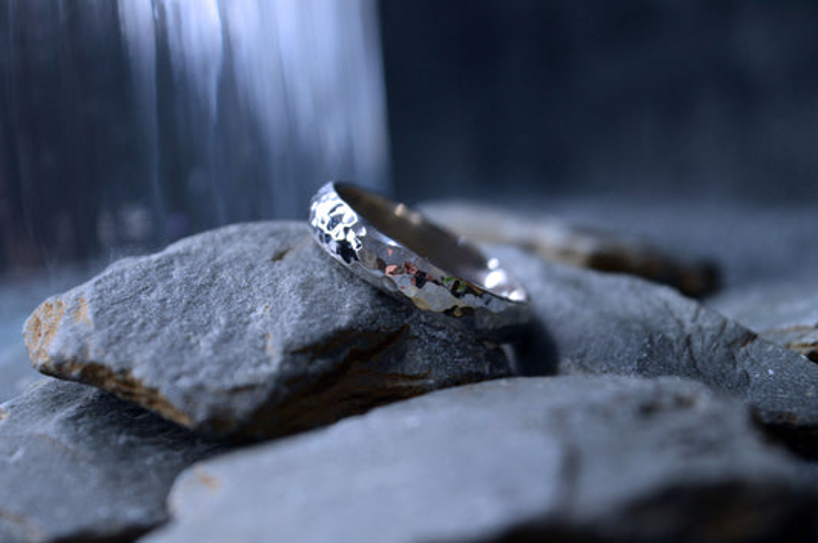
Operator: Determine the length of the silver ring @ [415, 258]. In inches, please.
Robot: Best guess, 0.9 inches.
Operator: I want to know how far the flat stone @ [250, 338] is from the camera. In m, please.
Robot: I'd estimate 0.064 metres.
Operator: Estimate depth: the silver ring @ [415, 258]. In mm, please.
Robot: About 69 millimetres from the camera.
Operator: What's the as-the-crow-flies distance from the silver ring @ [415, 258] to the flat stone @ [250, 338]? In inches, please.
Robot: Best guess: 0.6 inches.
